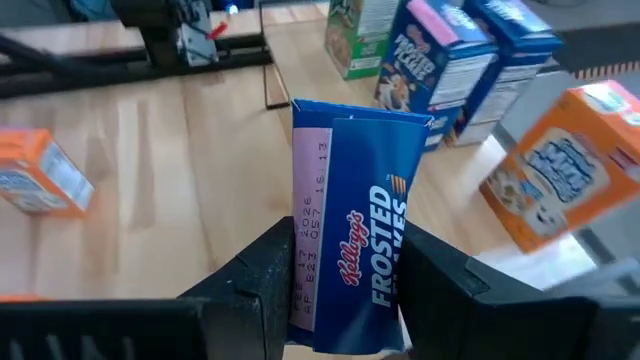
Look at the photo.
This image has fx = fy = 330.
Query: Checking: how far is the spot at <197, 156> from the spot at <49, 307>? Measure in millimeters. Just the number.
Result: 474
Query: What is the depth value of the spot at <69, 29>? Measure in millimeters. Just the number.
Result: 608
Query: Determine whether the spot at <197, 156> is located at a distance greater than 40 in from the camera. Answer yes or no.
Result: No
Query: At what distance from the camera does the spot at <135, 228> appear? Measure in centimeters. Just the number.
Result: 41.0
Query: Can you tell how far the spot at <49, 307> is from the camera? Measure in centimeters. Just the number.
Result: 3.4
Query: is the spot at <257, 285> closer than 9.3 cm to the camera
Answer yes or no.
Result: Yes
